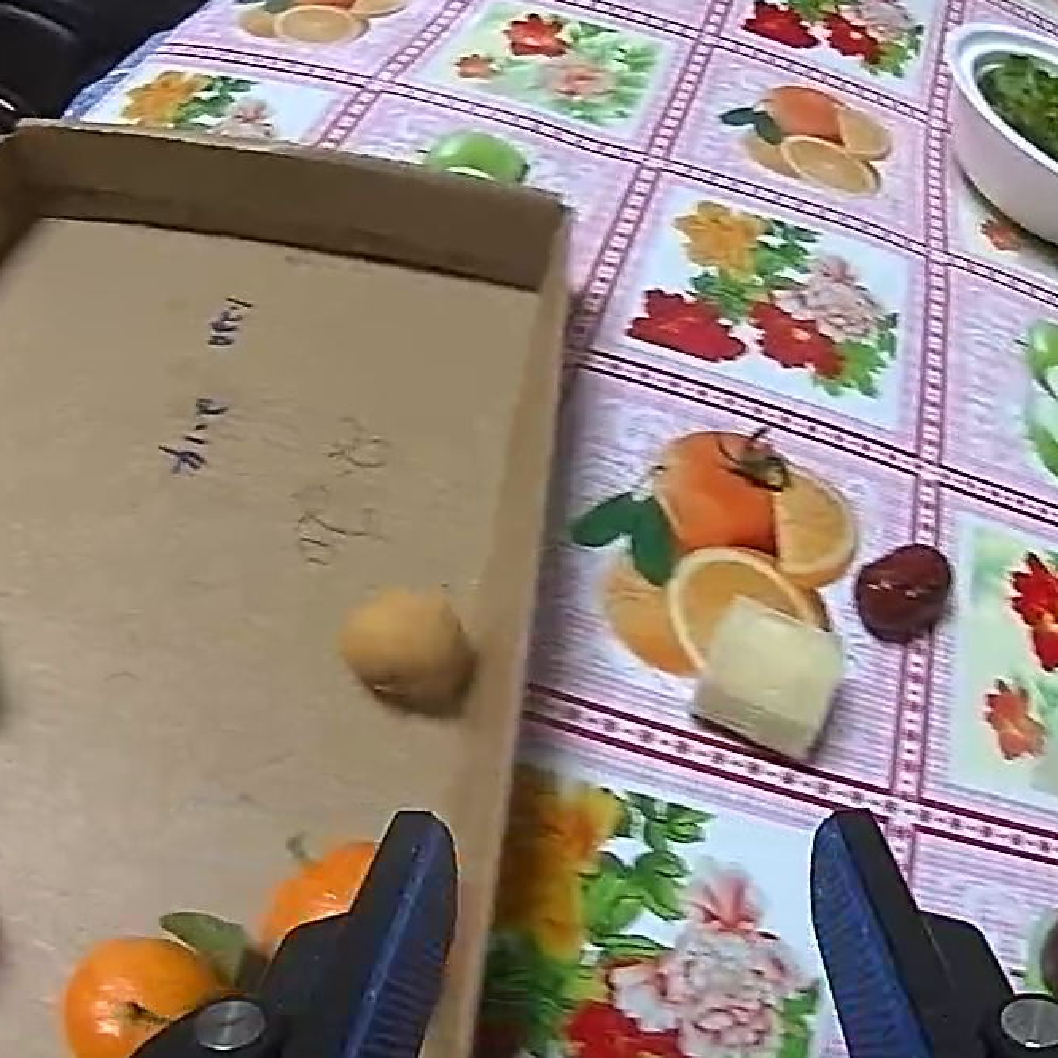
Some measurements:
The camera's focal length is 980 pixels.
Is the strip of image to the left of the cardboard tray @ 171,396 wider than the strip to its right?
No.

If the robot shifts sideways to the camera's left, does it go away from or toward the cardboard tray @ 171,396?
Toward.

